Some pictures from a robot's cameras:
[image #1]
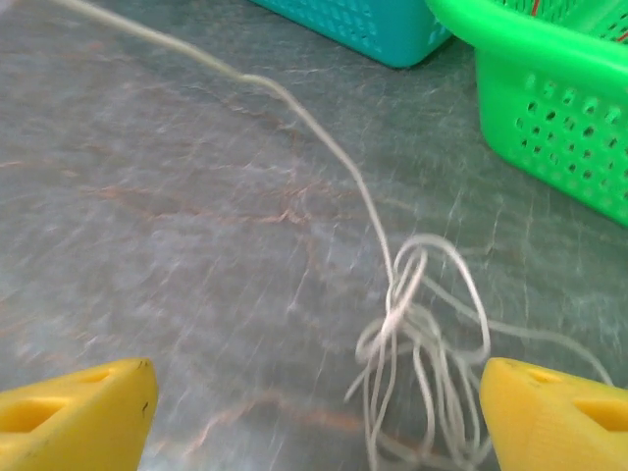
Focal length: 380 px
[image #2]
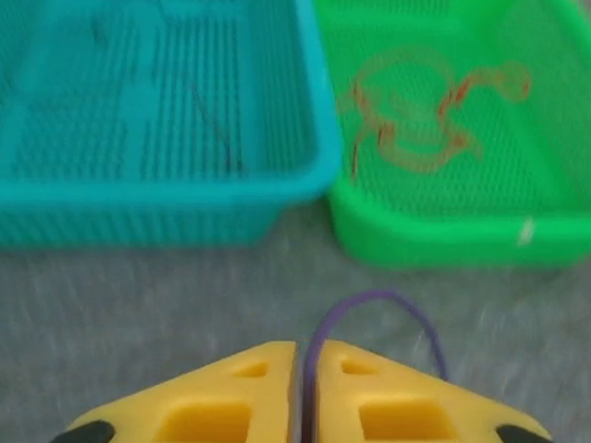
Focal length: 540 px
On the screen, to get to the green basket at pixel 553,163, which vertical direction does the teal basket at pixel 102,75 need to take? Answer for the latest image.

Down

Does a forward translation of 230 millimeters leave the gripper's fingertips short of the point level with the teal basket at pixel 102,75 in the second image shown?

Yes

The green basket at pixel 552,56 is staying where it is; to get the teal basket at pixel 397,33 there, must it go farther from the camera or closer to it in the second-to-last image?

Closer

